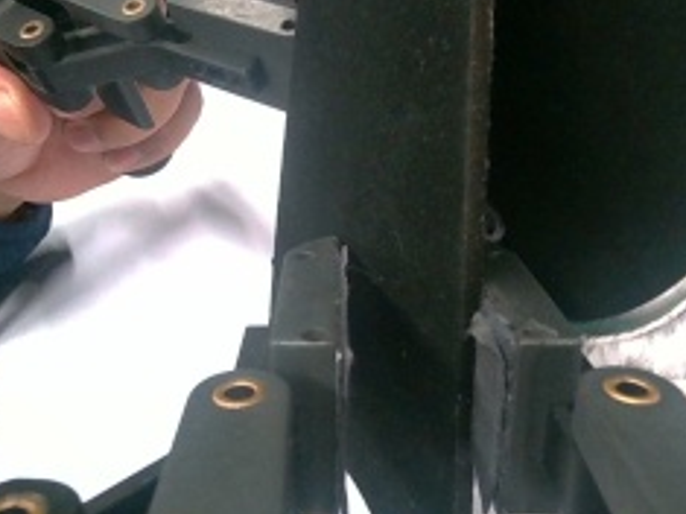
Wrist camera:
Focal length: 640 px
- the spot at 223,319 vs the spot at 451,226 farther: the spot at 223,319
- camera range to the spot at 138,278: 26 cm
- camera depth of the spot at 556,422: 7 cm
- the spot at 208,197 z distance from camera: 27 cm
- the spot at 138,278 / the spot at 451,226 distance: 21 cm
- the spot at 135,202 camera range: 30 cm
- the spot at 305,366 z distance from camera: 7 cm
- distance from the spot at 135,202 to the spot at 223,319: 12 cm
